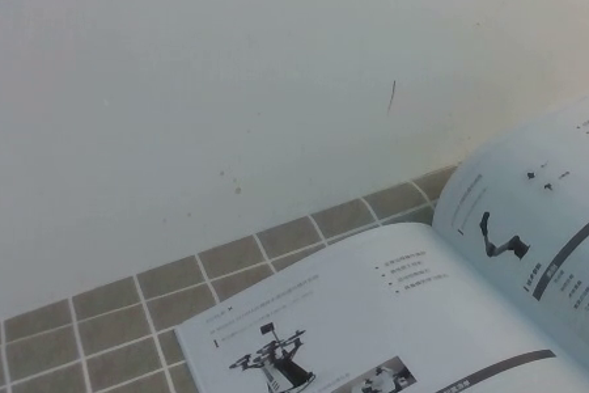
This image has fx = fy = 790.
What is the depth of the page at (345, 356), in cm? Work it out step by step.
Actual size ≈ 24.1 cm
Edge pixels: (187, 356), (566, 356)
Size in pixels = 566 − 187 = 379 px
Distance = focal length × actual size ÷ size in pixels = 790 × 24.1 ÷ 379 = 50.2 cm
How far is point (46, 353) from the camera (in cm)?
54.0
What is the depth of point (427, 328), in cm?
50.3
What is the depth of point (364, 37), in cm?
58.6
